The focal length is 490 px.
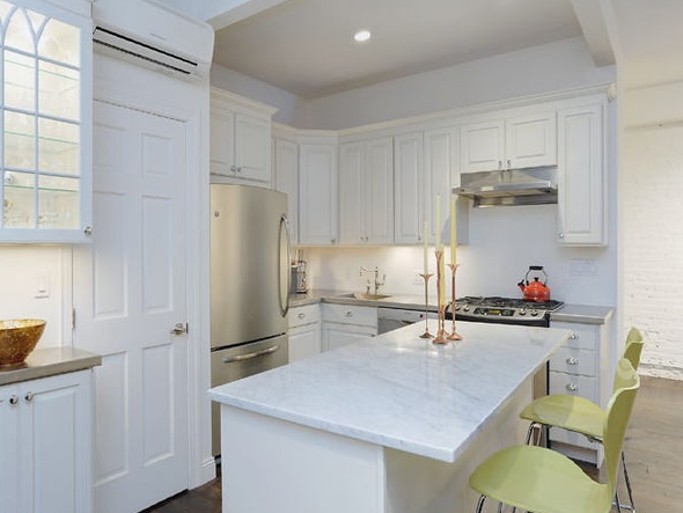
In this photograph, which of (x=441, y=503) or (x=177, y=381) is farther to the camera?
(x=177, y=381)

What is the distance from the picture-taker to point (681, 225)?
5225mm

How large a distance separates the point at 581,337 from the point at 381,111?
8.98 ft

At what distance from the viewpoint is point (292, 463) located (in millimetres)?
1350

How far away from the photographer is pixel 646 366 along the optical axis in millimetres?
5481

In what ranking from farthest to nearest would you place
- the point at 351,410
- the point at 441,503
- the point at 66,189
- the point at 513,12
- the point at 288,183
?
the point at 288,183 → the point at 513,12 → the point at 66,189 → the point at 441,503 → the point at 351,410

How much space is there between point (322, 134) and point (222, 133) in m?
1.39

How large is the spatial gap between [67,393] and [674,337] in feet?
18.6

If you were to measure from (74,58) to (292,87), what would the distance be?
9.83 ft

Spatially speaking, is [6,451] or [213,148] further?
[213,148]

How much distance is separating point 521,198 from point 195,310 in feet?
9.02

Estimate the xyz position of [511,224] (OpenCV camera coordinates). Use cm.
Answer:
(142, -28, 420)

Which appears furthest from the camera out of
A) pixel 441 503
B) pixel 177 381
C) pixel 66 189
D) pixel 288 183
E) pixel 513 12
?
pixel 288 183

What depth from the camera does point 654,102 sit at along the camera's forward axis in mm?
4985

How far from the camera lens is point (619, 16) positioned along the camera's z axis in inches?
136

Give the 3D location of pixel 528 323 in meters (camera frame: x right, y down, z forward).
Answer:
(1.26, 0.45, 3.40)

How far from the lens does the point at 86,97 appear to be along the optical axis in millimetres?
2094

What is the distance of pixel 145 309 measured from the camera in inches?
101

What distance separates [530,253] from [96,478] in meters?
3.45

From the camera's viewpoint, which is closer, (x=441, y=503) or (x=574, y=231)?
(x=441, y=503)

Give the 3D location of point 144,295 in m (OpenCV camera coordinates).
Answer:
(-1.06, 0.21, 2.57)

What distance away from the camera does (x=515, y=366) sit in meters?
1.80

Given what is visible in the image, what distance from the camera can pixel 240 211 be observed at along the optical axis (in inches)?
126
